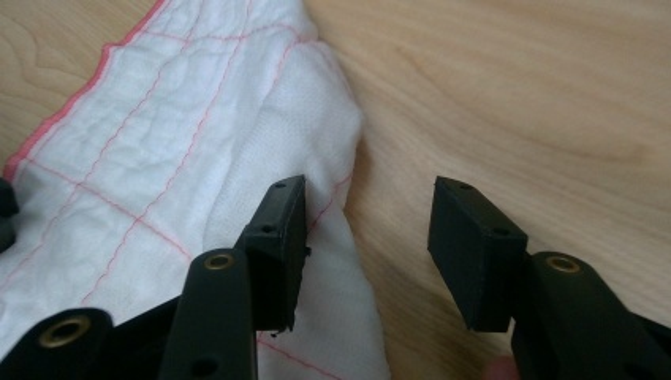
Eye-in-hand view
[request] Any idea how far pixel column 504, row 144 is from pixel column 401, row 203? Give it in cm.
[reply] It's about 4.3 cm.
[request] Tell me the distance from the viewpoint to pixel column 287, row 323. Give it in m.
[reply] Its depth is about 0.076 m.
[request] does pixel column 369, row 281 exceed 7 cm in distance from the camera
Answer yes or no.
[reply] yes
